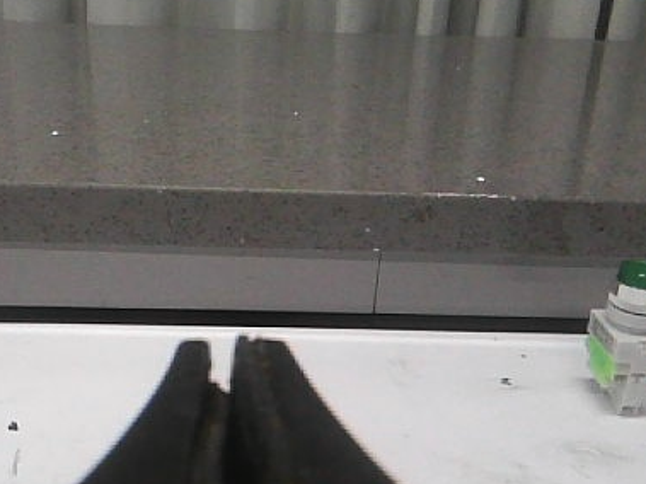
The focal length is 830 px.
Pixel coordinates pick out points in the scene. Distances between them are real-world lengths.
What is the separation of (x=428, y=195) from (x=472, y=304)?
0.297ft

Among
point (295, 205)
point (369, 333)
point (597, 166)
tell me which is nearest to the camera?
point (295, 205)

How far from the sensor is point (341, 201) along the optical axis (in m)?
0.51

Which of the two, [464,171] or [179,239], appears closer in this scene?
[179,239]

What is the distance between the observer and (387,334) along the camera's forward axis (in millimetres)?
551

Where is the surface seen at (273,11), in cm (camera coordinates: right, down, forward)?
(-6.5, -30.8, 110.3)

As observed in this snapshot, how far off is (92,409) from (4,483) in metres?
0.07

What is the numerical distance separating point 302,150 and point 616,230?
208 mm

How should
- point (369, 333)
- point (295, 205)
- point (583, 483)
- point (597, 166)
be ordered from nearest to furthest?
point (583, 483), point (295, 205), point (369, 333), point (597, 166)

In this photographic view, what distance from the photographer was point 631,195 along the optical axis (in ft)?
1.78

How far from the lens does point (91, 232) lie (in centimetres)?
50.7

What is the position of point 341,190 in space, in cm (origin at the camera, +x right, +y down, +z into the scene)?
(1.1, -3.2, 51.3)

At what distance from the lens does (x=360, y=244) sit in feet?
1.73

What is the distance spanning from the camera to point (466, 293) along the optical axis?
1.837 feet

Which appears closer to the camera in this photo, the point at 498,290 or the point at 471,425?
the point at 471,425

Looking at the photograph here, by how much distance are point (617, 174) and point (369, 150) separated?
0.16m

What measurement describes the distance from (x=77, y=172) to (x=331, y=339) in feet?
0.63

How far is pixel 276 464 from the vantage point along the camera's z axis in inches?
3.41

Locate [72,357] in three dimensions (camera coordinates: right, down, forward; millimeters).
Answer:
(-151, 70, 495)

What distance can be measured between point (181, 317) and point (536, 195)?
0.24 m

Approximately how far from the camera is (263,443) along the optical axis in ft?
0.30

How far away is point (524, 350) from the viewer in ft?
1.79

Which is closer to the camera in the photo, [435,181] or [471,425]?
[471,425]
